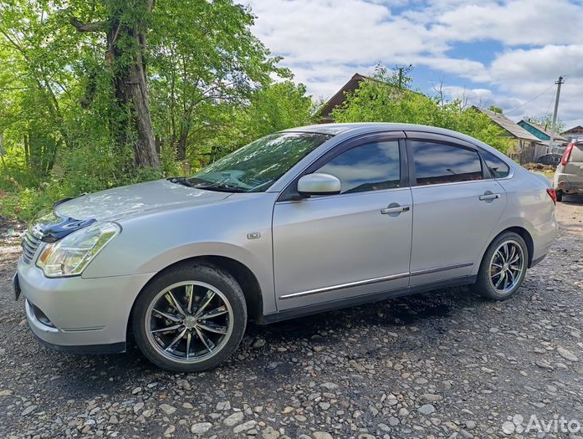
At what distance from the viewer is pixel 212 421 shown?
7.44 feet

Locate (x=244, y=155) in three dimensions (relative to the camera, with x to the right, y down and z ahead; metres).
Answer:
(-0.43, -0.59, 3.79)

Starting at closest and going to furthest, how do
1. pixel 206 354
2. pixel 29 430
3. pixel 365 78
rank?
pixel 29 430 → pixel 206 354 → pixel 365 78

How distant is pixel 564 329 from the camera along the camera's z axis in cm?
361

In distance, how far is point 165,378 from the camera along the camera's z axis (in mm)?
2640

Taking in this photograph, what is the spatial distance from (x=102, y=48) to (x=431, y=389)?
7605mm

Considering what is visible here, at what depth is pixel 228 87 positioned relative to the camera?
10.5 m

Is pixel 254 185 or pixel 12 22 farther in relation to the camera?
pixel 12 22

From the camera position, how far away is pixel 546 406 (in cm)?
253

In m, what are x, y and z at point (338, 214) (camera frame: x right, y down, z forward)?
(0.34, -0.04, 3.03)

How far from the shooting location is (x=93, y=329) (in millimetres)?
2440

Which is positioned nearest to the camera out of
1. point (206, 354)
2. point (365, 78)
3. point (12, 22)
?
point (206, 354)

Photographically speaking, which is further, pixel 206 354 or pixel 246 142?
pixel 246 142

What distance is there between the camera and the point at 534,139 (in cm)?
4387

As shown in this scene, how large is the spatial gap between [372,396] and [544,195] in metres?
3.00

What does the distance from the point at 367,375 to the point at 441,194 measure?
5.45 ft

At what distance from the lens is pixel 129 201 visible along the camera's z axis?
9.67ft

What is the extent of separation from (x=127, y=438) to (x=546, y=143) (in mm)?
57033

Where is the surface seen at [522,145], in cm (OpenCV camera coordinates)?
(2319, -740, 4174)

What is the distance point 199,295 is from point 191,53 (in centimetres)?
802

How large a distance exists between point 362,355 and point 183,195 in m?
1.74

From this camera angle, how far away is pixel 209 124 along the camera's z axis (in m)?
11.7

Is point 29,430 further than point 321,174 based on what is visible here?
No
